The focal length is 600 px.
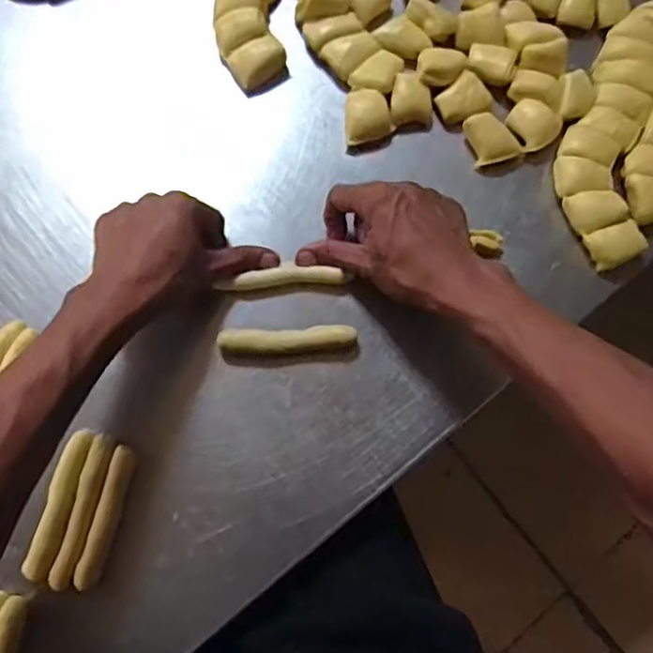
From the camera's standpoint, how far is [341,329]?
0.463 m

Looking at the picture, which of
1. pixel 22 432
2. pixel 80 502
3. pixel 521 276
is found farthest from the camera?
pixel 521 276

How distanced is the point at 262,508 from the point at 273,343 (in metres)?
0.122

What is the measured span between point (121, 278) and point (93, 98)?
232 millimetres

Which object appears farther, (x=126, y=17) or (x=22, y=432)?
(x=126, y=17)

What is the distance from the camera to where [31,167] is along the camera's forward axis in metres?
0.508

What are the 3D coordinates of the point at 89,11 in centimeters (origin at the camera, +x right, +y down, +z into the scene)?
(-22.3, -29.6, 56.7)

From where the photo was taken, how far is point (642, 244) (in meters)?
0.492

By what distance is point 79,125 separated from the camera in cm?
52.7

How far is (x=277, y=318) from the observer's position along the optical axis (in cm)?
48.3

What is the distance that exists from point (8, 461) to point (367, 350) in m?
0.260

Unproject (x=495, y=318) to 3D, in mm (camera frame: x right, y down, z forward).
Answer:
(108, -5, 384)

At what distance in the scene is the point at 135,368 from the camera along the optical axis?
52.4 cm

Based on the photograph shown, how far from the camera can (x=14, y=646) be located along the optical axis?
401 millimetres

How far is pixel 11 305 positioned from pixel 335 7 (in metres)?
0.385

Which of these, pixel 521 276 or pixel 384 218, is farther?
pixel 521 276

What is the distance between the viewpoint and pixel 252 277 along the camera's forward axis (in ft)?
1.562

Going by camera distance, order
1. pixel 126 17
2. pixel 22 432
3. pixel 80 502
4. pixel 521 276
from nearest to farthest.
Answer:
pixel 22 432 → pixel 80 502 → pixel 521 276 → pixel 126 17

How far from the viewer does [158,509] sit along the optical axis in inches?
17.28

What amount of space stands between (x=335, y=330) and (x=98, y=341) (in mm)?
174

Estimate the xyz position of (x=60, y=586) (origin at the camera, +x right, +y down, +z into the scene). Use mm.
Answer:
(-179, 175, 404)

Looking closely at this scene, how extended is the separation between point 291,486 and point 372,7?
0.439 metres
